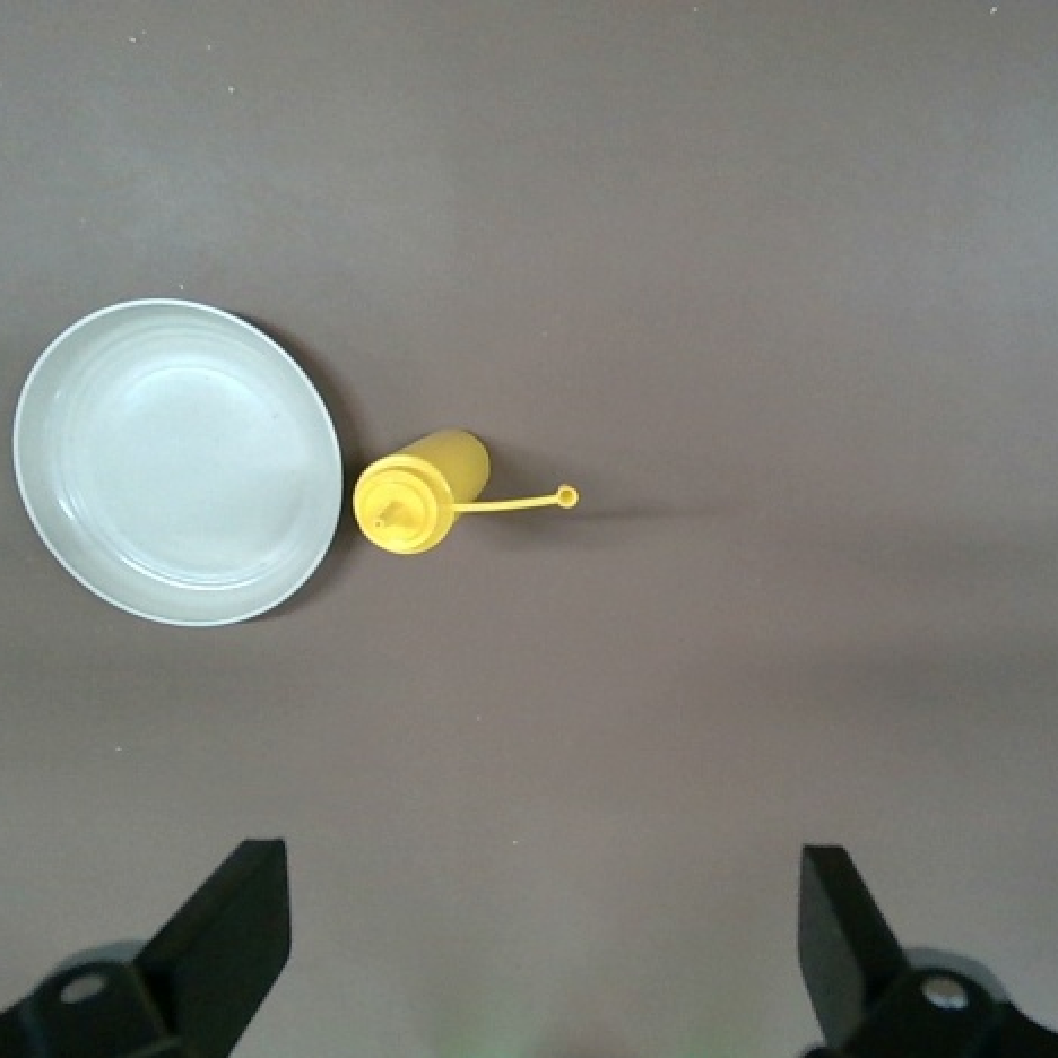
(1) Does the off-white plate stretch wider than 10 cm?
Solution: yes
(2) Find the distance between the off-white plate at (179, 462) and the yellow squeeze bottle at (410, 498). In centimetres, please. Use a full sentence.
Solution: The 3D distance between the off-white plate at (179, 462) and the yellow squeeze bottle at (410, 498) comes to 23 cm.
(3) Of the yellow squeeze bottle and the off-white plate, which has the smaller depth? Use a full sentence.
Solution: Of the two, the yellow squeeze bottle and the off-white plate, the one nearest the camera is the yellow squeeze bottle.
